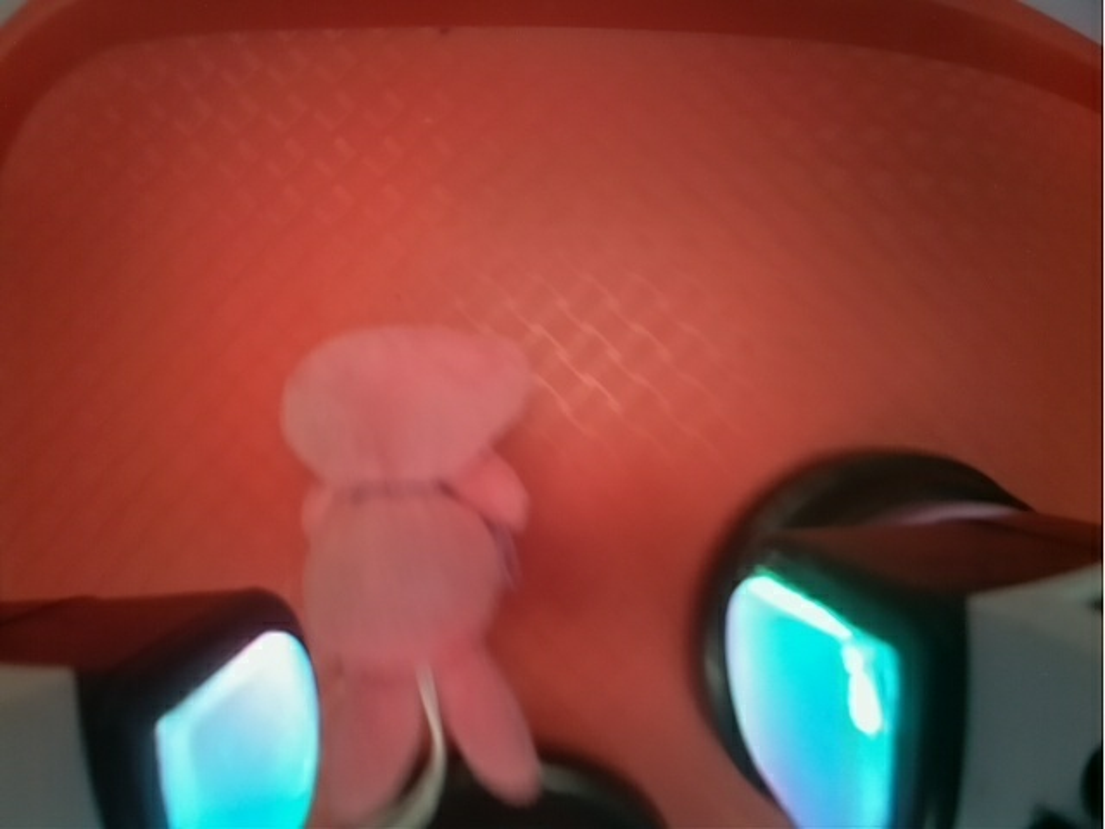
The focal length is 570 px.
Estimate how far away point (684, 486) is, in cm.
12.8
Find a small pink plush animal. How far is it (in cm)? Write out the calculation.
Location: (397, 413)
Edges: (404, 328), (413, 761)
Size in the image = sqrt((413 - 404)^2 + (761 - 328)^2) = 433 px
True size ≈ 7.4 cm
Depth = focal length * true size / size in the image = 570 * 7.4 / 433 = 9.7 cm
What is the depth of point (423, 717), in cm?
9.4
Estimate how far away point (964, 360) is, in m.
0.13
